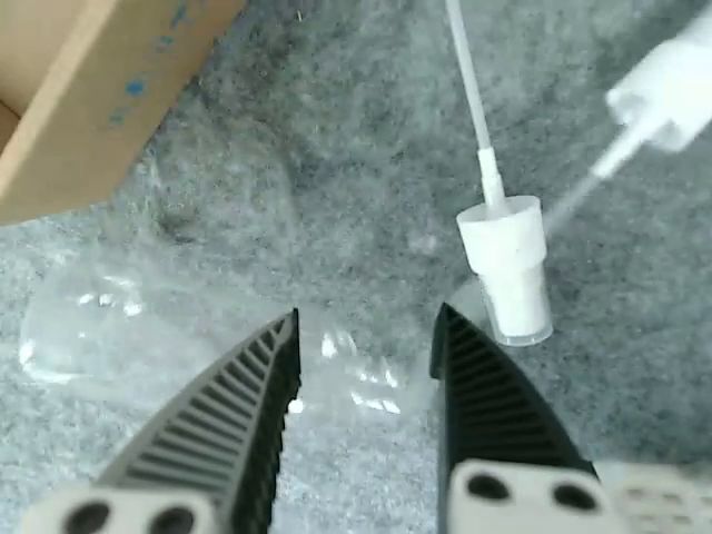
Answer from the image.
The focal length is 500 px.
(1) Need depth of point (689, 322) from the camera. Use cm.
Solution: 15.3 centimetres.
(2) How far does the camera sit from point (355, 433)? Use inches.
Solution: 7.2 inches.
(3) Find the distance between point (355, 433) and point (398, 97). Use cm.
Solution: 11.6 centimetres.
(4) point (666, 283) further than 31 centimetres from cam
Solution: No.
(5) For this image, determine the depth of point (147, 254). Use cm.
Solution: 17.5 centimetres.
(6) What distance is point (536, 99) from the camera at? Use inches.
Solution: 5.6 inches.
